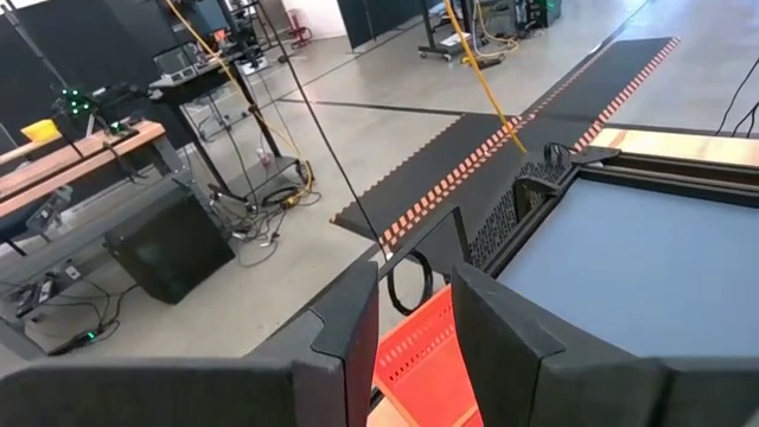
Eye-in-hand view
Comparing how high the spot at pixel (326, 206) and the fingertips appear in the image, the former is higher.
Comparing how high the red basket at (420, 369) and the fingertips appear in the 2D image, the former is lower.
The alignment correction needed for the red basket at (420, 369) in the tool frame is 2.8 cm right and 22.4 cm down.
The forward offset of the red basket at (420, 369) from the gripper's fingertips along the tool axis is 21.7 cm.
